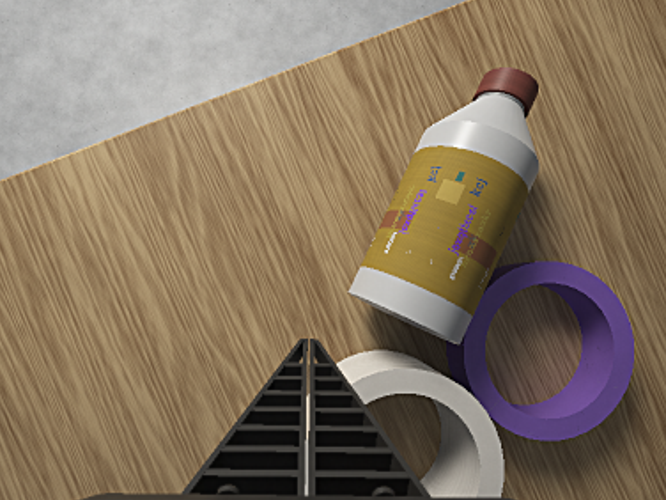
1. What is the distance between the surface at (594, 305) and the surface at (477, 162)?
Approximately 11.9 centimetres
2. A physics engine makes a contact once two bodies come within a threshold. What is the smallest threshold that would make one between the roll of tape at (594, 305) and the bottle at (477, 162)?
Approximately 0.6 centimetres
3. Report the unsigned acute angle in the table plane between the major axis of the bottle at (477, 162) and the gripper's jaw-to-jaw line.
Approximately 65°
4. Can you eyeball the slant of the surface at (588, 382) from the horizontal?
Approximately 90°
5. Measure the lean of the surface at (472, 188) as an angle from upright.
Approximately 80°
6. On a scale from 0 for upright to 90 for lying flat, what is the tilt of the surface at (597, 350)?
Approximately 0°
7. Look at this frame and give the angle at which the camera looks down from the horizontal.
Approximately 82°
